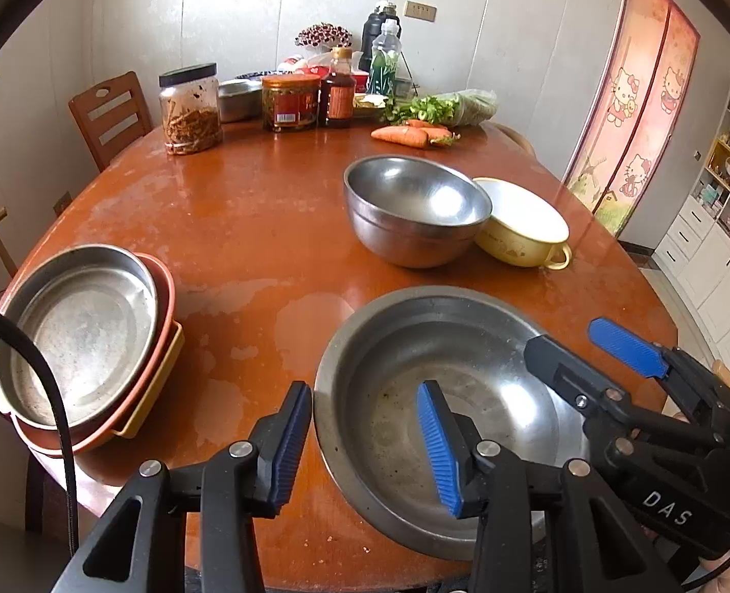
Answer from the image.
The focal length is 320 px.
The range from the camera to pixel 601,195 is 157.2 centimetres.
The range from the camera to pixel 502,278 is 26.9 centimetres.
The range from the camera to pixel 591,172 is 143.9 centimetres.
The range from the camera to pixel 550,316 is 24.3 centimetres.
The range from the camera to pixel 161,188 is 32.1 centimetres.
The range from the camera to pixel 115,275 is 17.5 centimetres.
